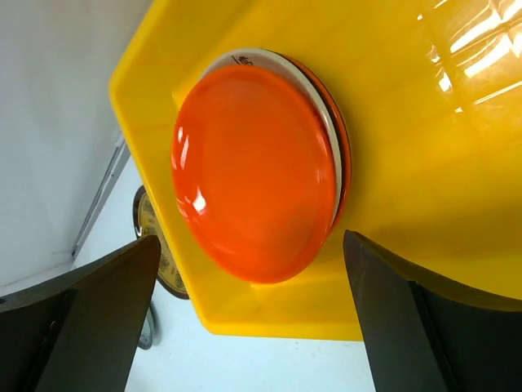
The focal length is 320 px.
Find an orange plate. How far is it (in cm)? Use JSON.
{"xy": [253, 163], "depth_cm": 21.3}
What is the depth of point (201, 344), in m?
0.447
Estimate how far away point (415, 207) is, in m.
0.194
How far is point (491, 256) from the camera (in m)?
0.173
